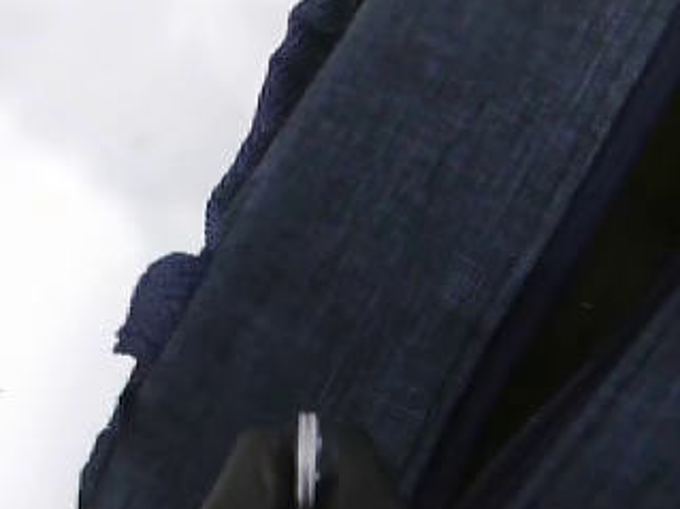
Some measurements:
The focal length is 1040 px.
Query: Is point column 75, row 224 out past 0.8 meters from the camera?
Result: No
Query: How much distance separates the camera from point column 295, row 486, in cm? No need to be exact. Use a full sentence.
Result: In this image, the depth of point column 295, row 486 is roughly 10 centimeters.
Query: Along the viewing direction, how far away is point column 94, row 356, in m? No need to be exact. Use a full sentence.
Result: Point column 94, row 356 lies at roughly 0.43 meters from the camera.
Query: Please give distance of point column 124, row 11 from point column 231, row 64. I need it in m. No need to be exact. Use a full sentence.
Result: The vector from point column 124, row 11 to point column 231, row 64 has a length of 0.08 meters.
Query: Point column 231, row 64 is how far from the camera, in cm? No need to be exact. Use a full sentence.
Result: Measured from the camera, point column 231, row 64 is 48 centimeters away.
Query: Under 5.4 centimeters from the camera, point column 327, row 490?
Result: No
